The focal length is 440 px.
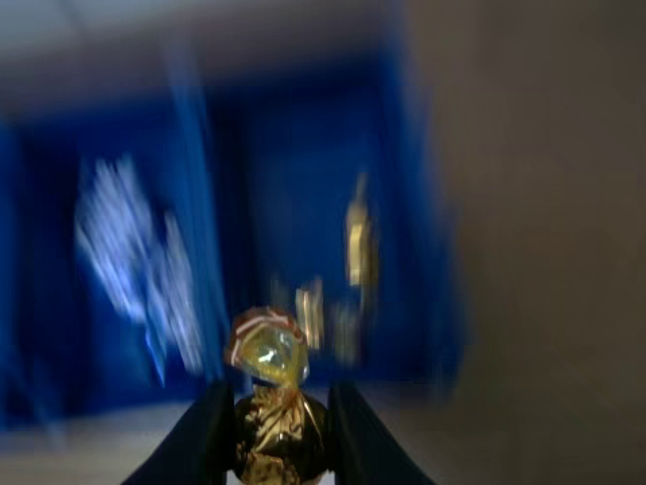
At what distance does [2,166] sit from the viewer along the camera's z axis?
207mm

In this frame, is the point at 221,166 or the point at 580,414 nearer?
the point at 221,166

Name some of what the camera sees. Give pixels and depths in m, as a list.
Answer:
- gold candy (269, 361): 0.085 m

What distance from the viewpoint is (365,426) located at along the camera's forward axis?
71 mm

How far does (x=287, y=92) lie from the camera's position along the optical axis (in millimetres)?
225

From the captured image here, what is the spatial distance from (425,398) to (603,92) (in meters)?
0.23

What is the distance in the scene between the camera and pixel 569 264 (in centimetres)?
27.1

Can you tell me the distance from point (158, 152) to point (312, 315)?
0.13 m

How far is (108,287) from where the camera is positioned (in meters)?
0.25

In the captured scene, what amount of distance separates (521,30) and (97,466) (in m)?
0.39

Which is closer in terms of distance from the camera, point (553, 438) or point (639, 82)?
point (553, 438)

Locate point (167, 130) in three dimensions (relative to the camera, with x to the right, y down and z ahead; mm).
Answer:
(-86, -62, 238)

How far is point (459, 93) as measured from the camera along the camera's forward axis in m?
0.30

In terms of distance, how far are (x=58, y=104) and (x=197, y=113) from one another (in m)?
0.17

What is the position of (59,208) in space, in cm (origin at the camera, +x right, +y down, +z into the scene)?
(-14.9, -1.9, 23.8)

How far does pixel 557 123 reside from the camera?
0.967 ft

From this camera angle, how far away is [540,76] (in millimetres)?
304

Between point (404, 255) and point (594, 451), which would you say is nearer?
point (404, 255)
